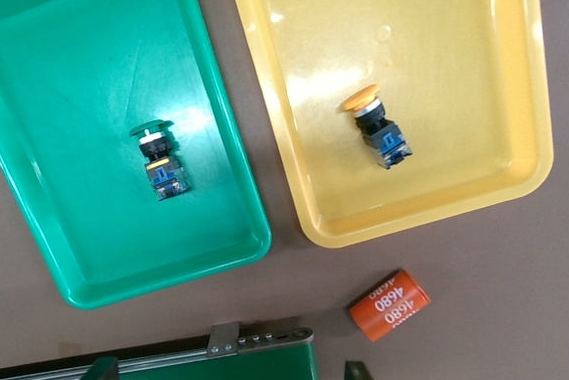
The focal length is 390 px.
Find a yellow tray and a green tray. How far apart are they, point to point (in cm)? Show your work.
Yellow tray: at (455, 57), depth ≈ 38.5 cm
Green tray: at (61, 70), depth ≈ 39.7 cm
Gap in the image plane ≈ 40.5 cm
Depth gap = 39.7 − 38.5 = 1.2 cm
Straight-line distance = √(gap in the image plane² + depth gap²) = √(40.5² + 1.2²) = 40.5 cm
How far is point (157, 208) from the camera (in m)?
0.435
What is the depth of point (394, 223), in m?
0.408
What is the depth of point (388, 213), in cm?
41.8
